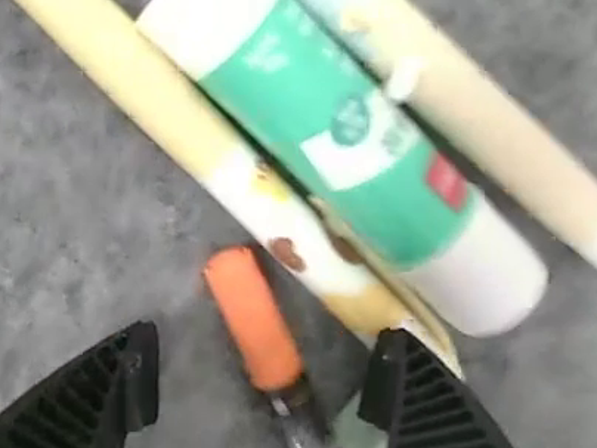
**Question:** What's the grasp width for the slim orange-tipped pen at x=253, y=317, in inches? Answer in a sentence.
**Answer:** The slim orange-tipped pen at x=253, y=317 has a width of 0.4 in.

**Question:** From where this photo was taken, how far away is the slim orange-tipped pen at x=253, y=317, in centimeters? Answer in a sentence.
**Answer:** The distance between the lens and the slim orange-tipped pen at x=253, y=317 is 12.2 cm.

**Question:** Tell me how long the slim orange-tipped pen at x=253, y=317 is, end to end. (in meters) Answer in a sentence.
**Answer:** The object referred to as the slim orange-tipped pen at x=253, y=317 is roughly 0.029 m long.

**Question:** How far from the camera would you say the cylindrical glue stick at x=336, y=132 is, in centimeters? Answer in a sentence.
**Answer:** The distance between the lens and the cylindrical glue stick at x=336, y=132 is 10.6 cm.

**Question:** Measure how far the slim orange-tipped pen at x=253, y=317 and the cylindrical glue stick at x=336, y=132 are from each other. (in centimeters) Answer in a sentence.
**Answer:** The distance separating the slim orange-tipped pen at x=253, y=317 and the cylindrical glue stick at x=336, y=132 is roughly 3.7 cm.

